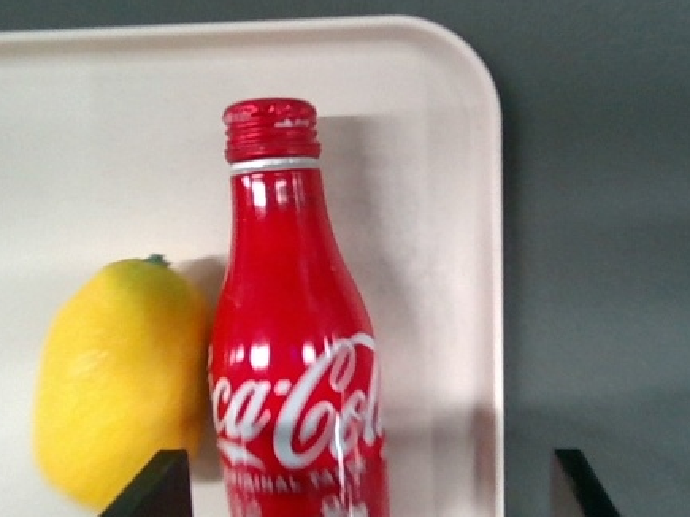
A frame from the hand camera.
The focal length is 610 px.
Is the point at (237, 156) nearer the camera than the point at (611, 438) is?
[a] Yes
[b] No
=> [a] Yes
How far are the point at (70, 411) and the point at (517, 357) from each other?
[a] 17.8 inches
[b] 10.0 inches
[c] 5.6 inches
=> [c] 5.6 inches
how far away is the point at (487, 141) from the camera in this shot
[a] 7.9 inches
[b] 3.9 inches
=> [a] 7.9 inches
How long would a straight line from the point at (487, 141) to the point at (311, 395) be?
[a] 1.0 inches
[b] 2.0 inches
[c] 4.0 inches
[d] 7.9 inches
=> [c] 4.0 inches
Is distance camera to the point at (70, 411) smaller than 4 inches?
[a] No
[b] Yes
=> [a] No
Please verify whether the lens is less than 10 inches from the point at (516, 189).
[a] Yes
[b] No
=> [a] Yes
